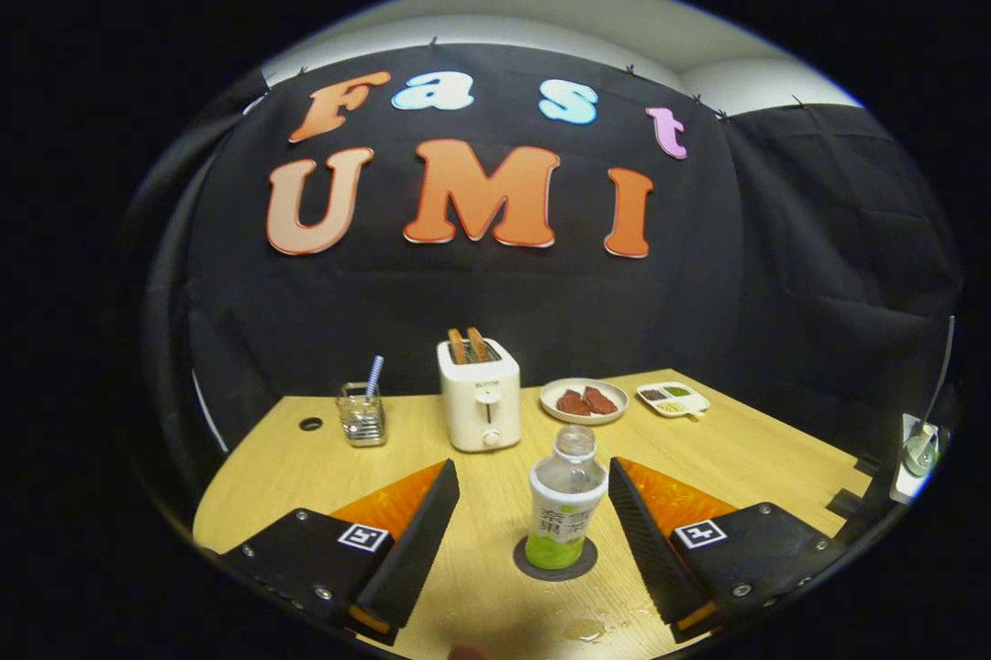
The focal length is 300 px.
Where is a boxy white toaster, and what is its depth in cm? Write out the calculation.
Location: (479, 383)
Opposite edges: (443, 398), (520, 388)
Apparent size = sqrt((520 - 443)**2 + (398 - 388)**2) = 78 px
Physical size ~ 11.6 cm
Distance from the camera = focal length * physical size / apparent size = 300 * 11.6 / 78 = 44.6 cm
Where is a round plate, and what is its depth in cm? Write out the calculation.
Location: (552, 390)
Opposite edges: (540, 401), (628, 401)
Apparent size = 628 - 540 = 88 px
Physical size ~ 19.3 cm
Distance from the camera = focal length * physical size / apparent size = 300 * 19.3 / 88 = 65.8 cm
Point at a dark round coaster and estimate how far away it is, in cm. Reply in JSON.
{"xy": [520, 560], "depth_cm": 23.8}
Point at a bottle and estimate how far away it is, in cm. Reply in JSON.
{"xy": [569, 478], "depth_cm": 17.6}
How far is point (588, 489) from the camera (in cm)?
17.3
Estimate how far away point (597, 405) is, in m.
0.605
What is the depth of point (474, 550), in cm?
25.0
